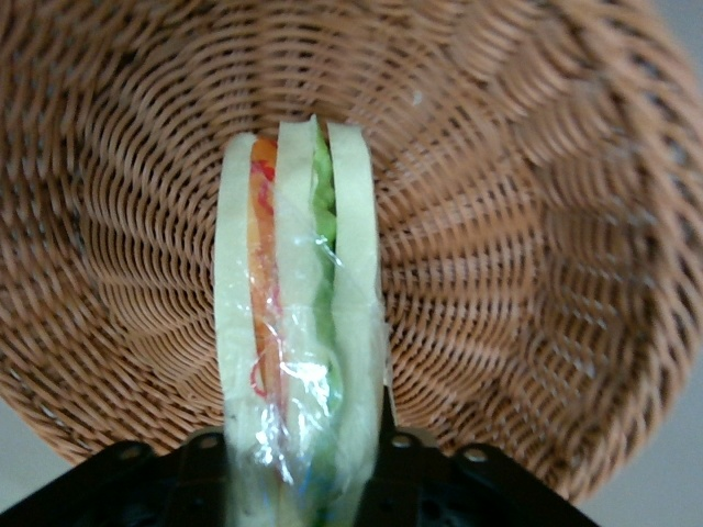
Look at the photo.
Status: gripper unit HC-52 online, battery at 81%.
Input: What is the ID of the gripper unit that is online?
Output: HC-52
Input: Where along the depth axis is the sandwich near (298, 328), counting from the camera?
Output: 4.7 in.
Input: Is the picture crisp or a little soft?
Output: A little soft and blurry
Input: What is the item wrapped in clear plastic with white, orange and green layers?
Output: It is a sandwich.
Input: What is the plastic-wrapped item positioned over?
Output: A brown woven basket
